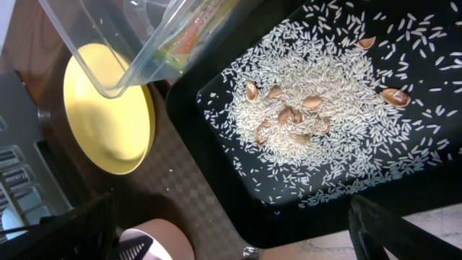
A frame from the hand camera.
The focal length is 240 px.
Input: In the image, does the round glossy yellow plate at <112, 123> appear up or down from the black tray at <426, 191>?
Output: up
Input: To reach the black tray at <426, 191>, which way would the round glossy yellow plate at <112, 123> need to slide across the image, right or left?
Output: right
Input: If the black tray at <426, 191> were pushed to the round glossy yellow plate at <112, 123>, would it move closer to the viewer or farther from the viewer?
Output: farther
